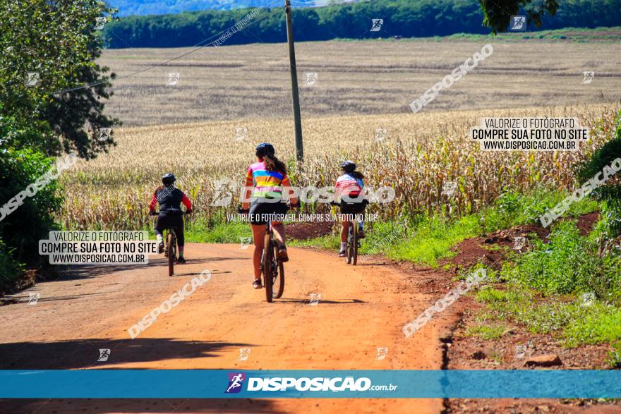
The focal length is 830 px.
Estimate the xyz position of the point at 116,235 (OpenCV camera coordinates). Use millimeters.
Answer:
(-6669, 992, 28531)

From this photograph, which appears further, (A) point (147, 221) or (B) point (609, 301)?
(A) point (147, 221)

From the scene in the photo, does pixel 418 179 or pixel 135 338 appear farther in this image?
pixel 418 179

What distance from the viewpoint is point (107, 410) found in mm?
6988

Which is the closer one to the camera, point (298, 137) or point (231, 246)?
point (231, 246)

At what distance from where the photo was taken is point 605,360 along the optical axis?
25.9 ft

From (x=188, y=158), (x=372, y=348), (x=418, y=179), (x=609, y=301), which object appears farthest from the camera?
(x=188, y=158)

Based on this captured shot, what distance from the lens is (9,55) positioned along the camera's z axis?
1006 inches

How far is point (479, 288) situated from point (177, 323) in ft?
15.3

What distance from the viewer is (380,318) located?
10.3m

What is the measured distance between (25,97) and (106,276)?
10.1 meters

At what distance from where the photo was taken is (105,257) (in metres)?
22.6

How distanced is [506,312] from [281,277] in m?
3.21

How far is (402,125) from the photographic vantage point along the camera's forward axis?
173ft

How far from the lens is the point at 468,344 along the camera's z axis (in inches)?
361

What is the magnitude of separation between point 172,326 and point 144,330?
13.8 inches

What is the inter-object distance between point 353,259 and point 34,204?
8.22 meters

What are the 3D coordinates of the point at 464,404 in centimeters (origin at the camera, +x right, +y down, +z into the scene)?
(131, 168, 709)

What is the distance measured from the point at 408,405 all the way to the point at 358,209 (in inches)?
394

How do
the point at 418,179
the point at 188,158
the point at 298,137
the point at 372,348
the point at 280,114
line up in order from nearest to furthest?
the point at 372,348
the point at 418,179
the point at 298,137
the point at 188,158
the point at 280,114

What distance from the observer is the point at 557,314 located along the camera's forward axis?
988 centimetres

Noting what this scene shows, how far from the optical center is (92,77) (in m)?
42.2

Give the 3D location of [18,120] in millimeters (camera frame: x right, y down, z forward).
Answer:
(-8759, -2584, 24969)
